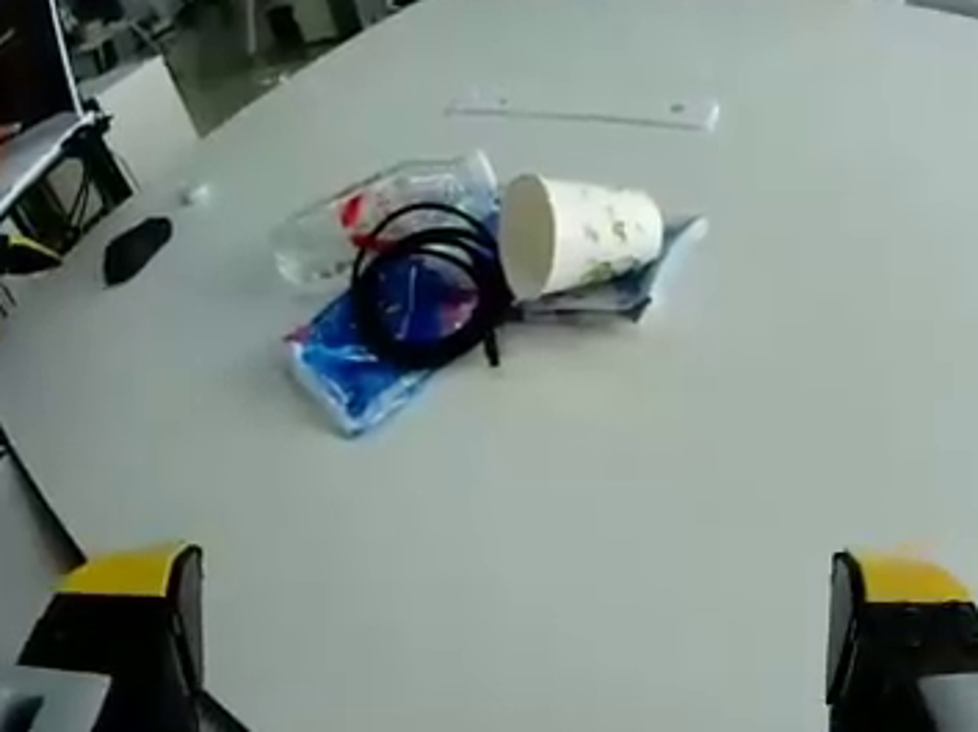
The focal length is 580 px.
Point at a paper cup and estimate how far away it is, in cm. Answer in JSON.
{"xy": [570, 233], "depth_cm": 30.6}
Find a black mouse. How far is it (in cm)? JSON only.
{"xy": [133, 247], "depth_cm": 54.9}
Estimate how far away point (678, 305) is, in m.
0.354
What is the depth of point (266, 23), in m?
4.236
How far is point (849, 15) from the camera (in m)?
0.706
